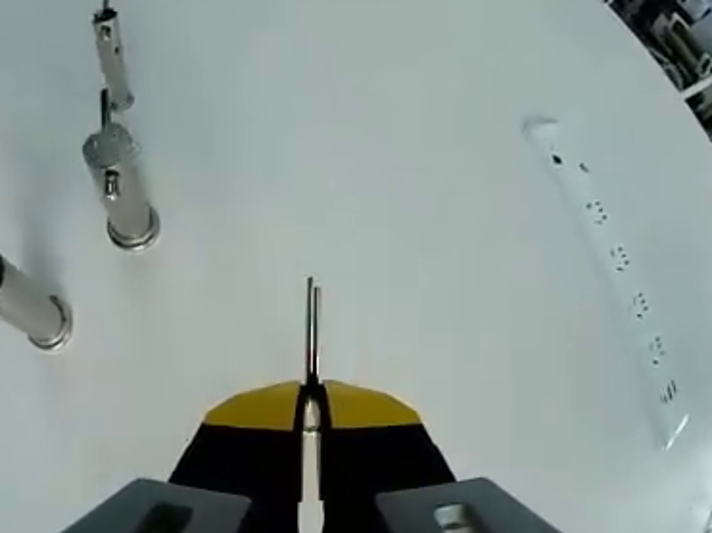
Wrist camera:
1. which one closer to camera, pixel (432, 238) or the bare pin near (16, 294)?
The bare pin near (16, 294).
2. Checking: how far is pixel (545, 75) from my camera right now? Report lengths in inches.
14.0 inches.
3. I need to know: is pixel (601, 146) over 7 inches from the camera?
Yes.
4. Depth estimate for pixel (39, 415), please. Report lengths in inches.
5.2 inches.
5. Report the depth value at pixel (438, 171). Report lengths in inches.
9.9 inches.
6. Find the distance between pixel (150, 213) and the camera. Report lengths in inches.
6.8 inches.
7. How far from pixel (545, 75) is the bare pin near (16, 294)? Report lengths in inches.
17.8 inches.
